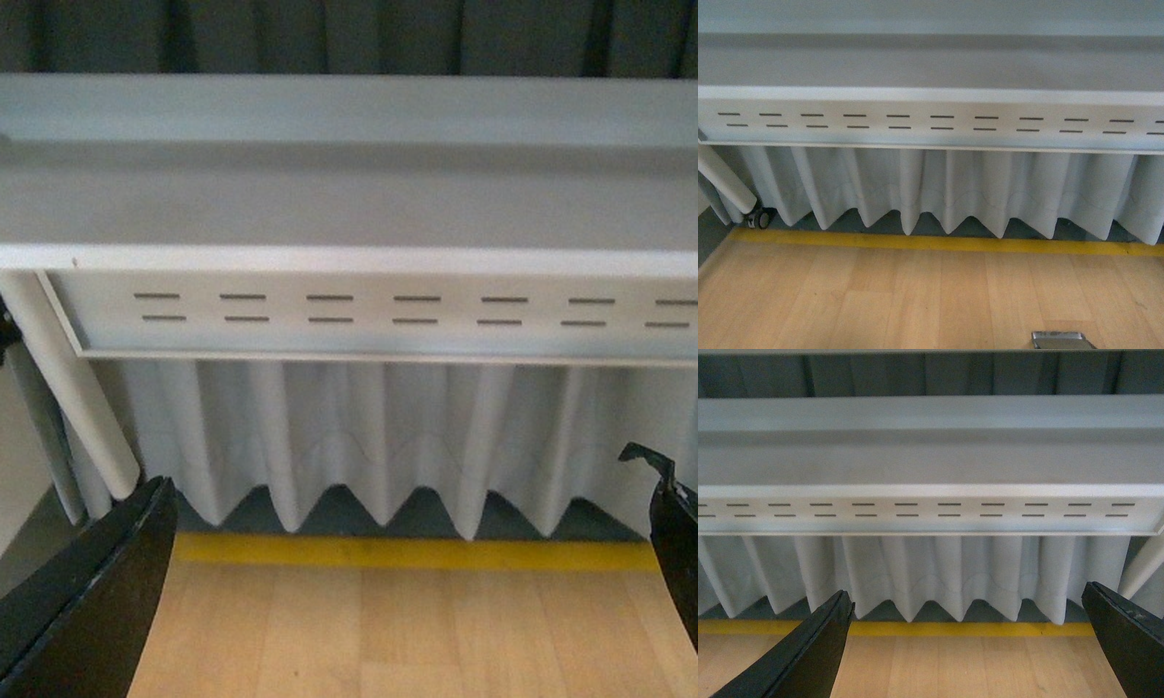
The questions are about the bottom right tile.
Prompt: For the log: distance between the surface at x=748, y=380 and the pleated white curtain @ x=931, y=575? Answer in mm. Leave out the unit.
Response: 618

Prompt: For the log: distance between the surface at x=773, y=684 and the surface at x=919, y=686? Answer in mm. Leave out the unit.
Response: 682

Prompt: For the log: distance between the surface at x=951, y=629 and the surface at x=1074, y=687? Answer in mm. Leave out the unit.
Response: 305

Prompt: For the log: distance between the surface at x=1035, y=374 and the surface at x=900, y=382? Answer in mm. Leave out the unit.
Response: 269

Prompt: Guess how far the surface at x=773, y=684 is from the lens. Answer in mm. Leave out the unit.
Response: 63

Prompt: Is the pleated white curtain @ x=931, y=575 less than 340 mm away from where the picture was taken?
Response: no

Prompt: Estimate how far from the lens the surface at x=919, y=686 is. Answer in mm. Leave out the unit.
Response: 660

